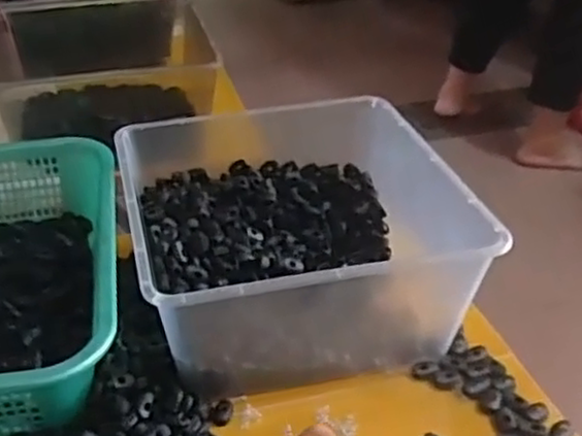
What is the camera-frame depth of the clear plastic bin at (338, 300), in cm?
71.4
